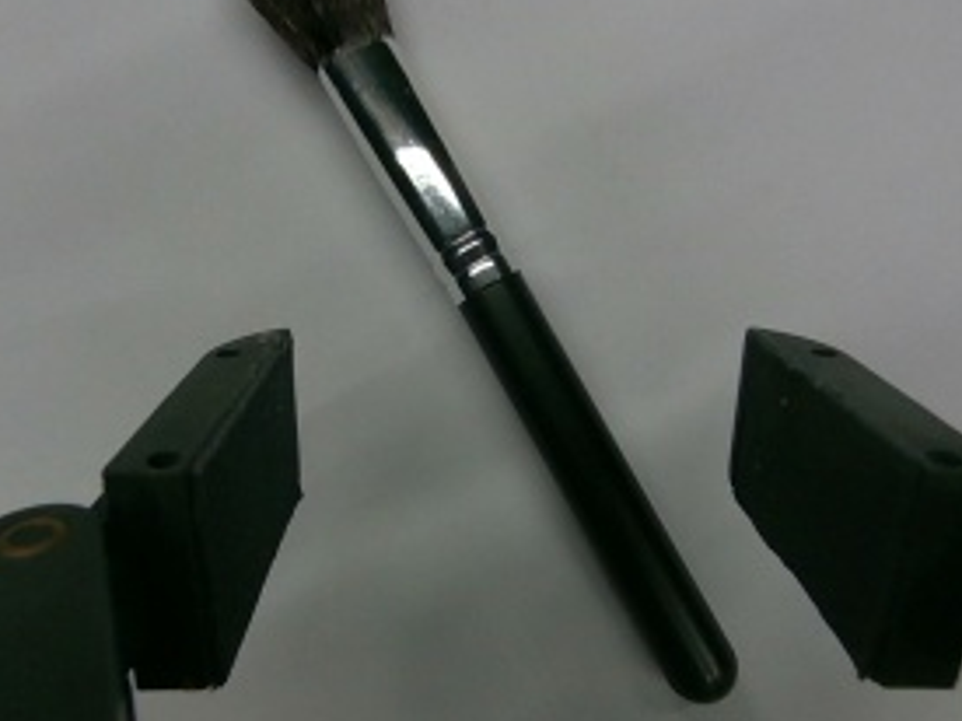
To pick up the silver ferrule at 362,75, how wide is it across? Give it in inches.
0.4 inches
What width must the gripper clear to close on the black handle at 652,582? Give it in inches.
0.4 inches
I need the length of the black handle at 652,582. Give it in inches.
3.0 inches
